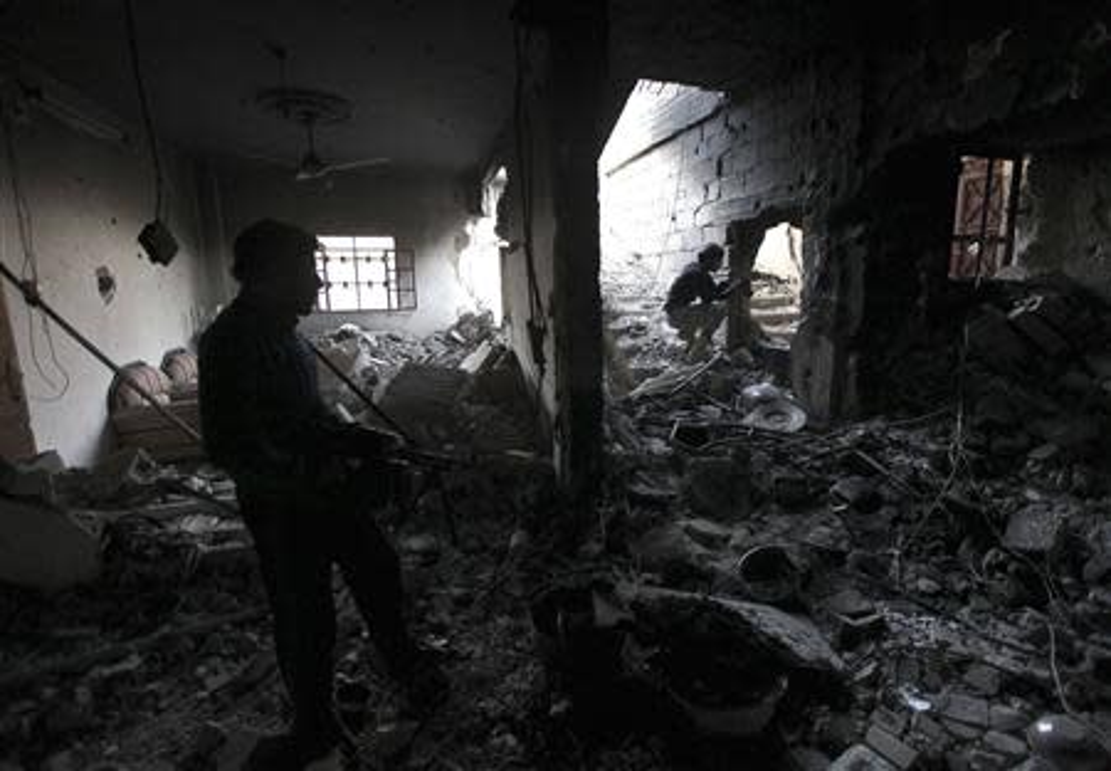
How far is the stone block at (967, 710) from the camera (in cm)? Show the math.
Endpoints: (940, 704), (989, 716)
True size ≈ 17.7 cm
Apparent size = √((989 − 940)² + (716 − 704)²) = 50 px
Focal length ≈ 580 px
Distance from the camera = focal length × true size / apparent size = 580 × 17.7 / 50 = 205.3 cm
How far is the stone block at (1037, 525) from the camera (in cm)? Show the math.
Endpoints: (1005, 527), (1062, 527)
True size ≈ 27.8 cm
Apparent size = 1062 − 1005 = 57 px
Distance from the camera = focal length × true size / apparent size = 580 × 27.8 / 57 = 282.9 cm
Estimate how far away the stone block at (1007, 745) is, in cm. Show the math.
Endpoints: (982, 738), (1027, 749)
True size ≈ 15.4 cm
Apparent size = √((1027 − 982)² + (749 − 738)²) = 46 px
Distance from the camera = focal length × true size / apparent size = 580 × 15.4 / 46 = 194.2 cm
